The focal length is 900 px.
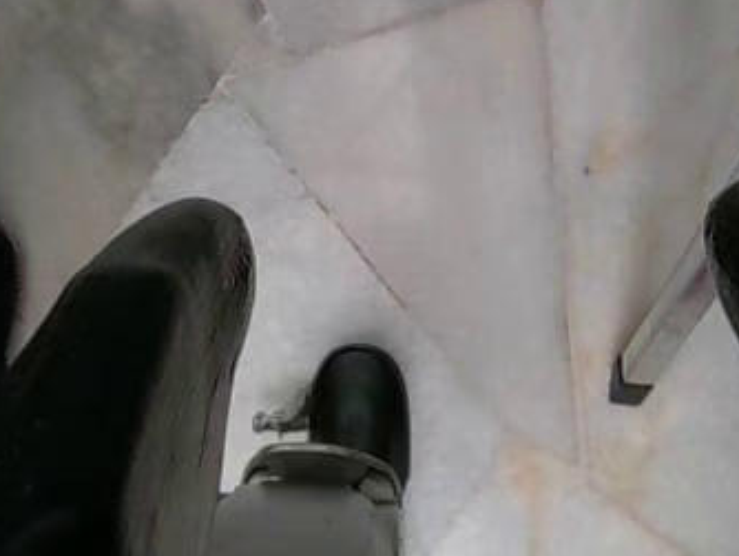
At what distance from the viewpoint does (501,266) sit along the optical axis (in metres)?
0.645

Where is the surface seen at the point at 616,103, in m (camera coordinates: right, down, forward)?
(0.176, -0.125, 0.632)

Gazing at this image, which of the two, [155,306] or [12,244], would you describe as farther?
[12,244]

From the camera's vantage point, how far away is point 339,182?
0.647 metres

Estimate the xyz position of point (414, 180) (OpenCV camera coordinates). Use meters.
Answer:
(0.033, -0.071, 0.644)

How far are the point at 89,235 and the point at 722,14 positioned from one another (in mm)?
485

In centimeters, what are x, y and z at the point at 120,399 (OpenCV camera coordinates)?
(-1.7, 0.8, 6.2)

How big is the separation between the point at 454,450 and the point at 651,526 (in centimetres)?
14.5

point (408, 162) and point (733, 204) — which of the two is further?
point (408, 162)

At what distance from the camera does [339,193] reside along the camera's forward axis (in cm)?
64.8

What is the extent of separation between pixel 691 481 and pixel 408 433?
0.656 ft

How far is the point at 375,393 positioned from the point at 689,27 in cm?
33.9

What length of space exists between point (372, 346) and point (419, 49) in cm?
21.7

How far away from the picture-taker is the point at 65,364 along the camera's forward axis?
0.215ft

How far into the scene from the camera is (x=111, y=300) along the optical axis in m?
0.071

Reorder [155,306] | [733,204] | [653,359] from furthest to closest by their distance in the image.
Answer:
[653,359] > [733,204] > [155,306]

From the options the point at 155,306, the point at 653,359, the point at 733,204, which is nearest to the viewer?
the point at 155,306

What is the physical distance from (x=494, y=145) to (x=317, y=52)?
0.145 m

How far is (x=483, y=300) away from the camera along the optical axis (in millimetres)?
648

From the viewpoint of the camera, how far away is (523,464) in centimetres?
65.5

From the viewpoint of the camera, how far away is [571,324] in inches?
25.40

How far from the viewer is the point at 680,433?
0.647 meters

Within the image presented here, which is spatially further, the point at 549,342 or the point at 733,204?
the point at 549,342
